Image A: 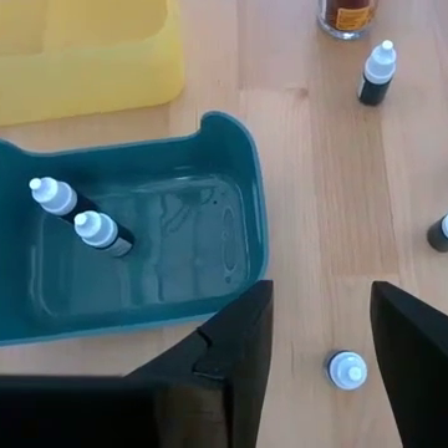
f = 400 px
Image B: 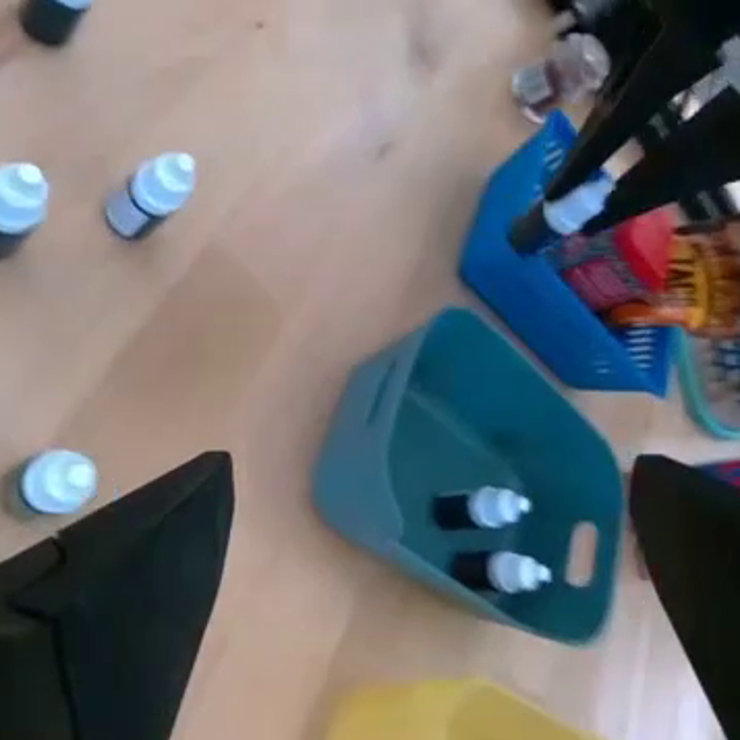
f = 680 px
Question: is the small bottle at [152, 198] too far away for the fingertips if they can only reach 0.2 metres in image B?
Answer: no

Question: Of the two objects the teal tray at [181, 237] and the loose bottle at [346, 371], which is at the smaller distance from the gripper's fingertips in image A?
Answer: loose bottle

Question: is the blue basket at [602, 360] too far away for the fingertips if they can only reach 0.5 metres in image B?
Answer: no

